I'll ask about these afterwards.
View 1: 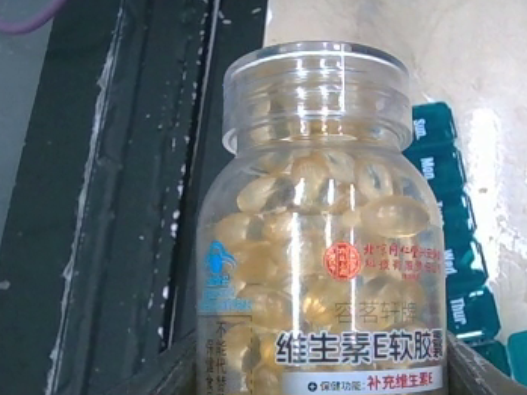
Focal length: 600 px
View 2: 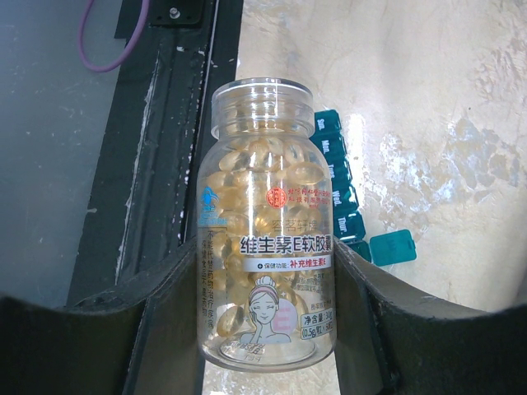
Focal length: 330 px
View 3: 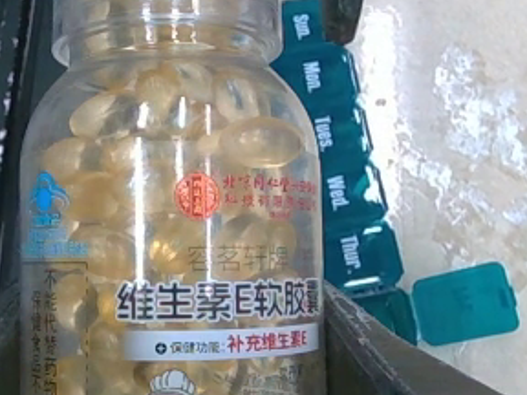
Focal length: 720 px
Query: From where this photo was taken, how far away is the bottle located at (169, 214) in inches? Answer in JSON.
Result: {"result_in": 3.9}
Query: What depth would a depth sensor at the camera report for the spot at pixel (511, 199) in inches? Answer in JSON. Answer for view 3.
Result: {"result_in": 13.8}
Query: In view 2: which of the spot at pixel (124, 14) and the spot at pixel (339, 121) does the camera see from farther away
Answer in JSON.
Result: {"result": "spot at pixel (124, 14)"}
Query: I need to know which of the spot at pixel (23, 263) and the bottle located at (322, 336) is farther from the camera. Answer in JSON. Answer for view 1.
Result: {"result": "spot at pixel (23, 263)"}
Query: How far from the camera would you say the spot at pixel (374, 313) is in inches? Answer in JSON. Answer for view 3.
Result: {"result_in": 12.4}
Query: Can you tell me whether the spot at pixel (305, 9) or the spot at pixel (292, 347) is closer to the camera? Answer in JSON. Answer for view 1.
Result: {"result": "spot at pixel (292, 347)"}
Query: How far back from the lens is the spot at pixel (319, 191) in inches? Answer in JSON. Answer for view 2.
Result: {"result_in": 4.3}
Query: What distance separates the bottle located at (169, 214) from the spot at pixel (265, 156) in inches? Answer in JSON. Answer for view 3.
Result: {"result_in": 0.7}
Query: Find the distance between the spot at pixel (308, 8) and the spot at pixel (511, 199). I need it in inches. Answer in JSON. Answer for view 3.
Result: {"result_in": 5.2}
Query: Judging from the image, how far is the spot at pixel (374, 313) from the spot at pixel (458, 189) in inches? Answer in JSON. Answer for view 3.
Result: {"result_in": 3.1}
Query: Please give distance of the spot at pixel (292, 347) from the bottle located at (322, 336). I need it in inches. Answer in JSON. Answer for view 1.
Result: {"result_in": 0.2}
